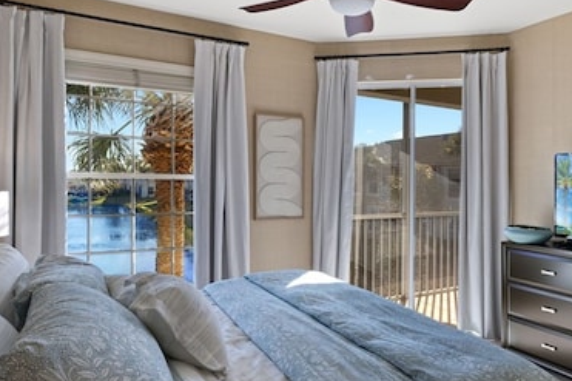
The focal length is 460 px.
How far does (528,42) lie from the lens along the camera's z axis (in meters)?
3.72

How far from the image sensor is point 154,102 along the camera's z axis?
3893mm

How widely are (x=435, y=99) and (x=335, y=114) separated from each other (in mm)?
972

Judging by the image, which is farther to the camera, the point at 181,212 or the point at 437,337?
the point at 181,212

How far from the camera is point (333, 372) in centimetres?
147

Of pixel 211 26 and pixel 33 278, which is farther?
pixel 211 26

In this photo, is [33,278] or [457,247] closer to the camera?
[33,278]

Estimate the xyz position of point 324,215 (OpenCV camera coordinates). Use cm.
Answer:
(37, 22, 424)

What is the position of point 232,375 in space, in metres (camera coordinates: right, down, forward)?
(-0.18, 0.64, 1.63)

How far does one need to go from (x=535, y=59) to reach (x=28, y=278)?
3835 millimetres

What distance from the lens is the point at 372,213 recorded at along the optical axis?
438cm

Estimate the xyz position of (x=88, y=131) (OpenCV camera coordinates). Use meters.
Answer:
(-1.47, -0.45, 3.70)

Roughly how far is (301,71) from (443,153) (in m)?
1.53

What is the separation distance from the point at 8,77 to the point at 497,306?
13.5 feet

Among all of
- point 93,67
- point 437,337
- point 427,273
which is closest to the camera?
point 437,337

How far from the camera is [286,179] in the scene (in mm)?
4245

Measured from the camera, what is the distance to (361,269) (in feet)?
14.6

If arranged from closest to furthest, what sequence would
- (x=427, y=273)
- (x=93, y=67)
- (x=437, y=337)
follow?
(x=437, y=337) < (x=93, y=67) < (x=427, y=273)

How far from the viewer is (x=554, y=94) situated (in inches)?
138

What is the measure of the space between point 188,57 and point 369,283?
103 inches

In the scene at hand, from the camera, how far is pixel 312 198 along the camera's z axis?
171 inches

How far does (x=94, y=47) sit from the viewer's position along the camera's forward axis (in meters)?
3.61

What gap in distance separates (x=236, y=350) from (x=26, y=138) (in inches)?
91.7
